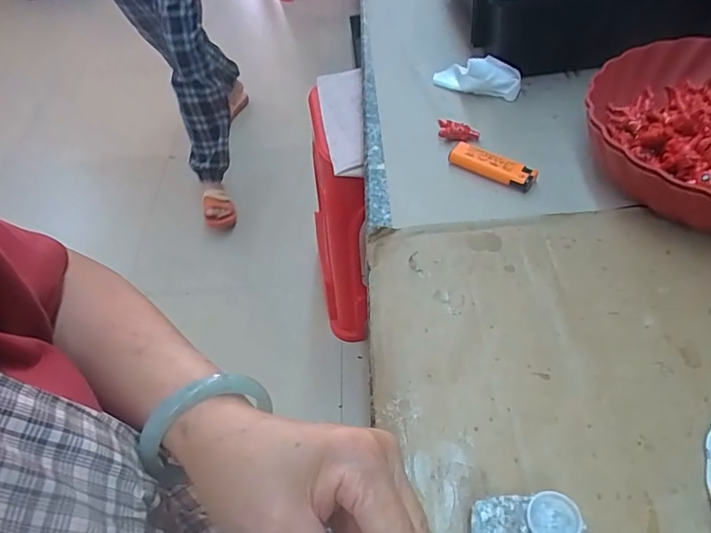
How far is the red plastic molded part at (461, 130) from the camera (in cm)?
46.7
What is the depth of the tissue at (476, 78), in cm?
50.7
